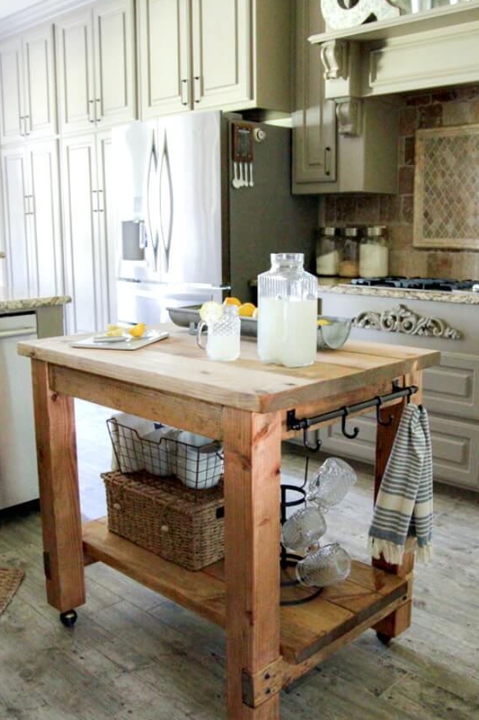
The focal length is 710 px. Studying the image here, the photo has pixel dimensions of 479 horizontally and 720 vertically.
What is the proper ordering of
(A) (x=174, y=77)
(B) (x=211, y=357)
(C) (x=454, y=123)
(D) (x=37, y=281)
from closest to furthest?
(B) (x=211, y=357), (C) (x=454, y=123), (A) (x=174, y=77), (D) (x=37, y=281)

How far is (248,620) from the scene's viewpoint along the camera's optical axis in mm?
1446

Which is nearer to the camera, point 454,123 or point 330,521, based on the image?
point 330,521

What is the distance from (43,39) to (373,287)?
3.19 m

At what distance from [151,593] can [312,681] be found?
25.0 inches

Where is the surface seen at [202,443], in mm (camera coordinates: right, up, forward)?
(-101, -229, 1963)

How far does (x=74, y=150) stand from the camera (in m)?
4.68

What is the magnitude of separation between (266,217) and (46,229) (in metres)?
2.14

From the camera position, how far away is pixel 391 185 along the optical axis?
353 cm

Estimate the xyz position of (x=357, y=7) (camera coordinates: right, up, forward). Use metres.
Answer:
(0.52, 1.54, 3.07)

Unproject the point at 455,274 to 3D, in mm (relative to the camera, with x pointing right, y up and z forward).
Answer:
(1036, 408, 3382)

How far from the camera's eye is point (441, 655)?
187cm

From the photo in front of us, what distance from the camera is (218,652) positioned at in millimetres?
1889

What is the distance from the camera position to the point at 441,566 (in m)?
2.35

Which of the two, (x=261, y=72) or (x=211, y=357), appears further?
(x=261, y=72)

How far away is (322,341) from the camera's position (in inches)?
66.8

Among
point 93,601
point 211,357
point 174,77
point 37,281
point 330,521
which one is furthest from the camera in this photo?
point 37,281

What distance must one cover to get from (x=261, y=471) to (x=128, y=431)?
78 centimetres

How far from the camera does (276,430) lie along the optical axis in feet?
4.64

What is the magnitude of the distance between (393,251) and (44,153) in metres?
2.69

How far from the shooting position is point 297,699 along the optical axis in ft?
5.58

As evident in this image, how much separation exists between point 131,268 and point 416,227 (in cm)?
154
